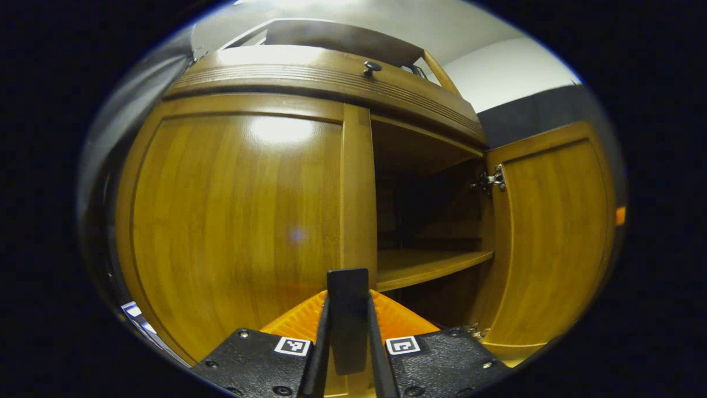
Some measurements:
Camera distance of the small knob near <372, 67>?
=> 19.0 cm.
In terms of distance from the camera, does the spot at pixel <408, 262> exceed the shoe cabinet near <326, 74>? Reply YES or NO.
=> YES.
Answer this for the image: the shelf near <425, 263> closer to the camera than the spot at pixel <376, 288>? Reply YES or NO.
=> NO.
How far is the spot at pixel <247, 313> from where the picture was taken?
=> 10.3 cm.
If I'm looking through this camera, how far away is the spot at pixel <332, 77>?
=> 17.5 cm.
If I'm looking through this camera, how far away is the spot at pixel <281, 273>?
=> 12.3 cm.
